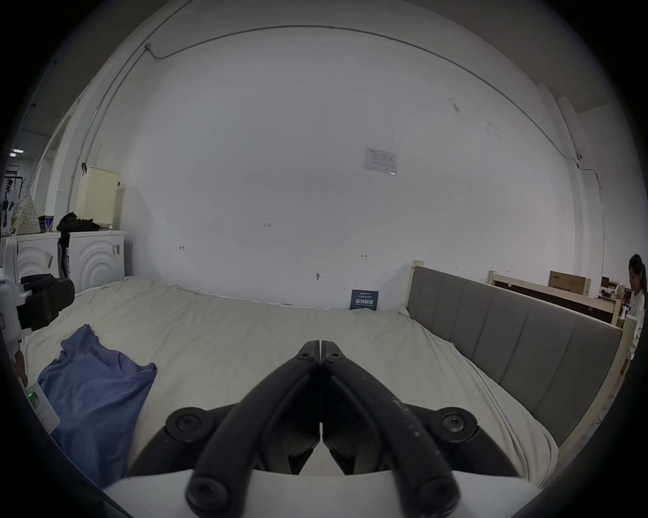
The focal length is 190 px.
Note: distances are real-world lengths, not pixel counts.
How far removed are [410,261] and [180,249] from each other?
5.247 ft

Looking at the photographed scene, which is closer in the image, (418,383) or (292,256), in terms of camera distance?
(418,383)

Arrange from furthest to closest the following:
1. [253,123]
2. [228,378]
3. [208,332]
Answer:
[253,123], [208,332], [228,378]

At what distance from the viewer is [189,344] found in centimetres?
49.7

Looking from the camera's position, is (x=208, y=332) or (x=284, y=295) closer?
(x=208, y=332)

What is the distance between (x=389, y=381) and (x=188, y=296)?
1080 mm

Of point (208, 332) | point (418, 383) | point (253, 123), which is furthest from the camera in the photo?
point (253, 123)

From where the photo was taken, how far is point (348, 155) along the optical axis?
3.651 feet

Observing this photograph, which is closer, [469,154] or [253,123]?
[253,123]

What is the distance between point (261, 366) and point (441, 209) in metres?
1.400

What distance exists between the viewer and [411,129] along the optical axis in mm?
1108

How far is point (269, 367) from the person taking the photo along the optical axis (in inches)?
19.59

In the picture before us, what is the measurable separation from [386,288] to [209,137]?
1647 mm

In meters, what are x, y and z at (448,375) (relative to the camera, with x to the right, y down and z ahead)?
(0.388, 0.364, 0.447)

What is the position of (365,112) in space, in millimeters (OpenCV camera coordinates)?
(292, -1044, 1083)

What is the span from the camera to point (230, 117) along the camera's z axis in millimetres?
1027

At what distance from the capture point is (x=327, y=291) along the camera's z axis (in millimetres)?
1182

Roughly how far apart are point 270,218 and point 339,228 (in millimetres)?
426

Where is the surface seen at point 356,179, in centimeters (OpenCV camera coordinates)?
(20.3, -50.7, 113.1)

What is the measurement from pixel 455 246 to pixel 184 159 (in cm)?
210.7

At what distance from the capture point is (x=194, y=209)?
3.573 ft

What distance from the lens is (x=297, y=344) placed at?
65.5 centimetres

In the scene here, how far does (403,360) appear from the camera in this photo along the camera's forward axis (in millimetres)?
571
